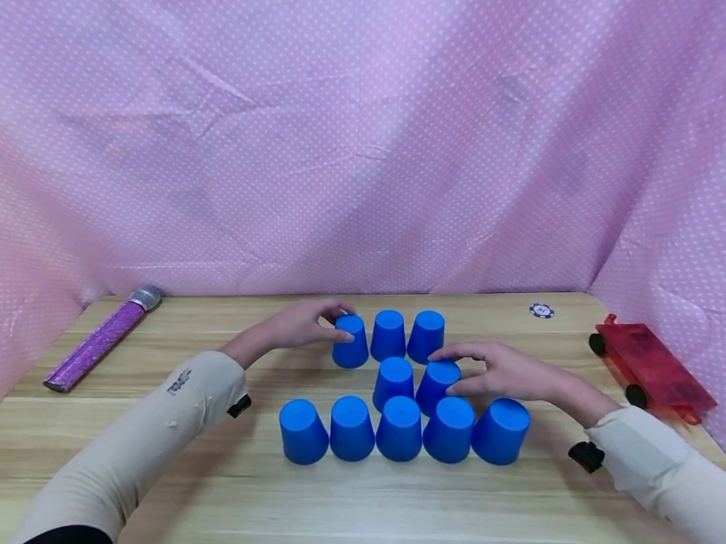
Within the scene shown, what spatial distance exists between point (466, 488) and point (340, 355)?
25.4 cm

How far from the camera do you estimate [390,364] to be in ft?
1.531

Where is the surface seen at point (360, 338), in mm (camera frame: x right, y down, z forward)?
(-5, 115, 543)

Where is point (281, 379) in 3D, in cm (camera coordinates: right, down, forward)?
(-12.8, 18.9, 55.0)

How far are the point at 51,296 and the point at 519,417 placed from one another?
774 millimetres

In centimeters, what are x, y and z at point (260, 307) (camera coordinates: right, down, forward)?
(-20.6, 8.0, 70.3)

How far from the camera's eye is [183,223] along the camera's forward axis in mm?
613

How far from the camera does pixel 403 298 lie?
70.2 centimetres

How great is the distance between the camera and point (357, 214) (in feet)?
1.819

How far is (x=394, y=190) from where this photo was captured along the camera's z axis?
21.20 inches

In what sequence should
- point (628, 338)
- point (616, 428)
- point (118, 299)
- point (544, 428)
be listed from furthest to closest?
point (118, 299)
point (628, 338)
point (544, 428)
point (616, 428)

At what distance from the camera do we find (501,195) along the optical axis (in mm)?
555

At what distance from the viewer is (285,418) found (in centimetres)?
40.7

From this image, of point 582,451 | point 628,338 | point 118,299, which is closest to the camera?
point 582,451

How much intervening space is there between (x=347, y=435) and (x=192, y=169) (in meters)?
0.494

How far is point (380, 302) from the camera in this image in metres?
0.691

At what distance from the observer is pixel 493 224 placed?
580mm

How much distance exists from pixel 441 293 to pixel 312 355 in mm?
293

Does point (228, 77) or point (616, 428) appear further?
point (228, 77)

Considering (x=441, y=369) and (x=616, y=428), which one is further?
(x=441, y=369)

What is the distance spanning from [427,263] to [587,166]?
0.975ft

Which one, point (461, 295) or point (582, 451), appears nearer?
point (582, 451)

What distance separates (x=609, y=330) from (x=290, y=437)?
511 millimetres
